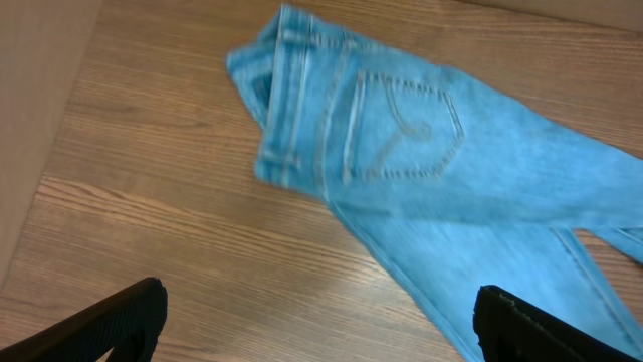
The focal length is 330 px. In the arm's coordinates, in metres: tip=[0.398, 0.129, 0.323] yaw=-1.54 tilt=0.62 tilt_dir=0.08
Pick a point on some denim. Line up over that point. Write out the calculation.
Denim: pixel (460, 182)
Spot straight below the gripper: (331, 249)
Gap right in the image ≈ 0.168 m
Gap up in the image ≈ 0.086 m
Image right, in the arm's axes = (cos(yaw), sin(yaw)) = (cos(-1.54), sin(-1.54)) = (0.031, -1.000)
Image up, in the arm's axes = (-sin(yaw), cos(yaw)) = (1.000, 0.031)
Move = gap right × image right + gap up × image up = 0.168 × (0.031, -1.000) + 0.086 × (1.000, 0.031) = (0.091, -0.165) m
Target = tip + move = (0.398, 0.129) + (0.091, -0.165) = (0.489, -0.036) m
Length of the move = √(0.091² + (-0.165)²) = 0.188 m
Lined up before the move (within 0.02 m)? 0.188 ≥ 0.02, so no
